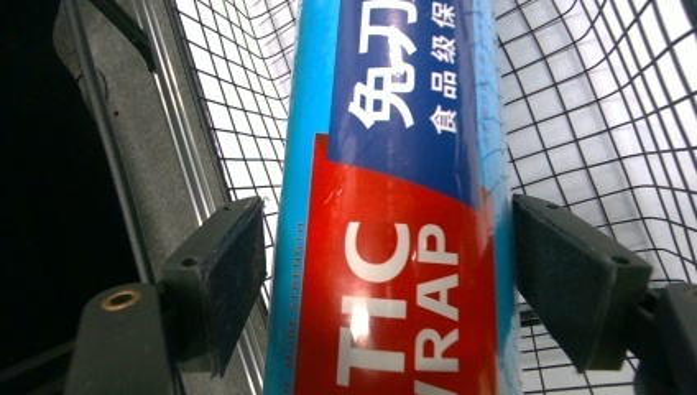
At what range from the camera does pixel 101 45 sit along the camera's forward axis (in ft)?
4.132

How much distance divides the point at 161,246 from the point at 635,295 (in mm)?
1344

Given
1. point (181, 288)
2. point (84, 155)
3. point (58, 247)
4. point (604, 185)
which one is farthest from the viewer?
point (84, 155)

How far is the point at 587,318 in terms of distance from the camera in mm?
71

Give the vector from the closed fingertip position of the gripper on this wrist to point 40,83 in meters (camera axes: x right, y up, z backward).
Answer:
(-1.009, 0.379, -1.034)

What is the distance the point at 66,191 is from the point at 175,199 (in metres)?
0.320

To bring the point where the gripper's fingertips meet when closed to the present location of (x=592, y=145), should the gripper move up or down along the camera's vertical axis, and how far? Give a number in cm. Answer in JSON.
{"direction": "up", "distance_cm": 4.0}

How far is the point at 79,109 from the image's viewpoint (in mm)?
1250

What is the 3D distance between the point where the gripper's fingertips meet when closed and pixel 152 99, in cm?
130.4

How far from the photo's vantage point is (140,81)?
1.197m

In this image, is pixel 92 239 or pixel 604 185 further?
pixel 92 239

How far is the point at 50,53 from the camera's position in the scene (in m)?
1.209

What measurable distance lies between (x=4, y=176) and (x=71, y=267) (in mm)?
300

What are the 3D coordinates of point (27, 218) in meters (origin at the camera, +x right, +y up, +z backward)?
(-0.894, -0.056, -0.984)

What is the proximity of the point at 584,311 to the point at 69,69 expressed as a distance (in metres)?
1.664

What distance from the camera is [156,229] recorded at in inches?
47.87

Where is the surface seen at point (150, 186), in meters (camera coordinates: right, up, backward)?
(-0.680, 0.038, -1.218)

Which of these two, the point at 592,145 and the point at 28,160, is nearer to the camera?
the point at 592,145

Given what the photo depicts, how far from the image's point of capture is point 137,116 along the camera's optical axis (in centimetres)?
122.2

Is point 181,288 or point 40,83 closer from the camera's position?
point 181,288

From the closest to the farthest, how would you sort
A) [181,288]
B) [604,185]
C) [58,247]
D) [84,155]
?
[181,288]
[604,185]
[58,247]
[84,155]

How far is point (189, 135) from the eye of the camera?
1.123 metres

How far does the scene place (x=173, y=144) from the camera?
115.7 centimetres

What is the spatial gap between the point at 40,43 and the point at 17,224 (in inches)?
25.24

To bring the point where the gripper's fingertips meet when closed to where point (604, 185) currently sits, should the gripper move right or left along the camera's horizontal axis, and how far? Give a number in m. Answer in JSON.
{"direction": "right", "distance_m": 0.147}

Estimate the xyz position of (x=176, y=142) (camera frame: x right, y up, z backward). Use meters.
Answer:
(-0.557, 0.179, -1.151)

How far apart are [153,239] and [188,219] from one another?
18.4 cm
